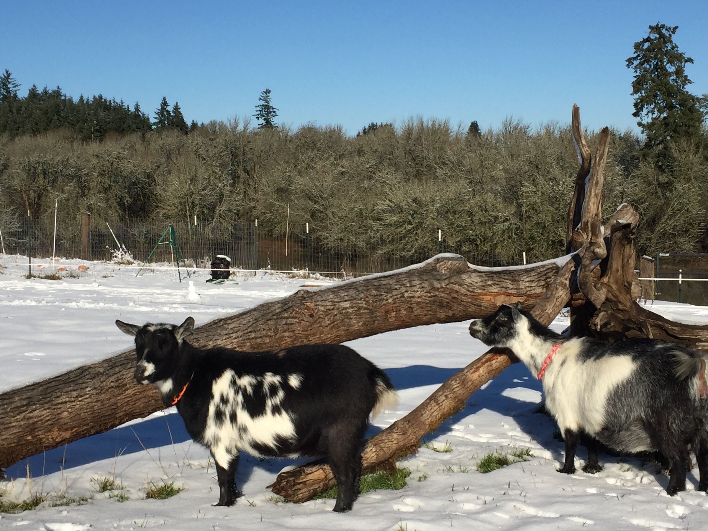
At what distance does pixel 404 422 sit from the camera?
18.5 ft

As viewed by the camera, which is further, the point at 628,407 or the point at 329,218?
the point at 329,218

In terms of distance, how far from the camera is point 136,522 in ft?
14.3

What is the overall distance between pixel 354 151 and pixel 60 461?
4283cm

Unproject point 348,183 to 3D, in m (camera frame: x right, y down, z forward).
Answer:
(-0.38, -5.19, 39.16)

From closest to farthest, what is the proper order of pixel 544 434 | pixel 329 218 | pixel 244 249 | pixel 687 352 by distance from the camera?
pixel 687 352, pixel 544 434, pixel 244 249, pixel 329 218

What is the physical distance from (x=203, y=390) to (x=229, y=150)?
145ft

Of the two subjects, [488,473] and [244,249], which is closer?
[488,473]

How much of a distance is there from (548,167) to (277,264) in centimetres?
1479

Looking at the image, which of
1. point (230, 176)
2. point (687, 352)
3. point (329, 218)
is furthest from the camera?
point (230, 176)

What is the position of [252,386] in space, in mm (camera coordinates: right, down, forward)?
(-810, 960, 4910)

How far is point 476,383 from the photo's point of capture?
19.7 ft

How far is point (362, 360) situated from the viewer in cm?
504

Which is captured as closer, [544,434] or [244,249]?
[544,434]

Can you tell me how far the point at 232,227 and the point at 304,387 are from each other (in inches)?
1073

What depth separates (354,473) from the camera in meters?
4.91

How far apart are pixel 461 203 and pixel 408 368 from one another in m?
23.1

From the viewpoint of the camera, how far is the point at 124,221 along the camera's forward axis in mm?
41219

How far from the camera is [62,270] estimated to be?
82.0 feet

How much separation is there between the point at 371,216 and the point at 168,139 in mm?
25601

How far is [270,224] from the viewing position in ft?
131

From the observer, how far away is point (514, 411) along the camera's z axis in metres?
7.73

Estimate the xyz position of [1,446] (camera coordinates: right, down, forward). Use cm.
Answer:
(-295, 151, 517)
